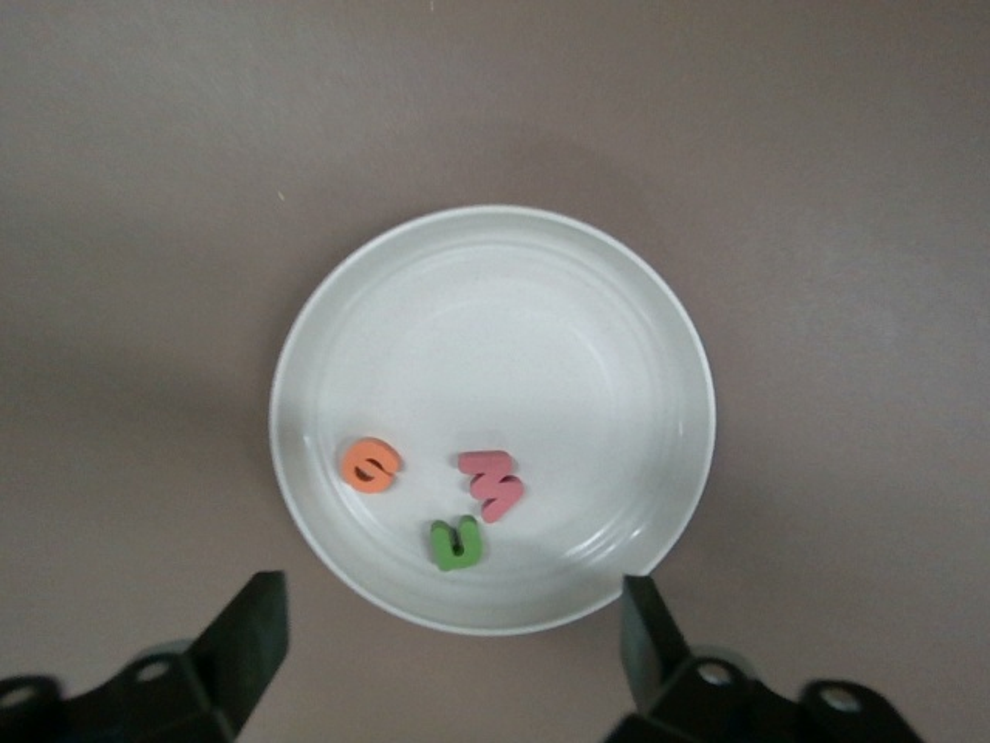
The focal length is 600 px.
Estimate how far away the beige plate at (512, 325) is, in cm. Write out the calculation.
Physical span ≈ 19.9 cm
Edge pixels: (269, 421), (715, 421)
Span in the image = 715 - 269 = 446 px
Distance from the camera = focal length × physical span / span in the image = 600 × 19.9 / 446 = 26.8 cm
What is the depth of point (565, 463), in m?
0.290
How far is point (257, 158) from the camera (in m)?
0.269
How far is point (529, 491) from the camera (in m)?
0.292
